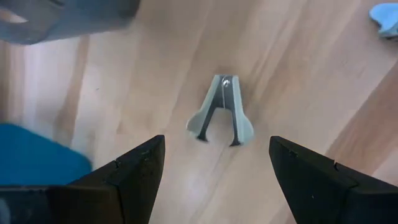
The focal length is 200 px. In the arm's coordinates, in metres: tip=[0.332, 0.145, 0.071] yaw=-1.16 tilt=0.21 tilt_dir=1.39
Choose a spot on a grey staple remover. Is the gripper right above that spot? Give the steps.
Grey staple remover: at (227, 94)
Spot straight below the gripper: (226, 117)
Error right in the image ~ 0.002 m
Error up in the image ~ 0.022 m
Image right, in the arm's axes = (cos(yaw), sin(yaw)) = (cos(-1.16), sin(-1.16)) = (0.399, -0.917)
Image up, in the arm's axes = (-sin(yaw), cos(yaw)) = (0.917, 0.399)
Move = error right * image right + error up * image up = 0.002 * (0.399, -0.917) + 0.022 * (0.917, 0.399) = (0.021, 0.007) m
New position = tip + move = (0.332, 0.145) + (0.021, 0.007) = (0.353, 0.152) m
Length of the move = sqrt(0.021**2 + 0.007**2) = 0.022 m
Lined up (within 0.02 m)? 0.022 >= 0.02, so no
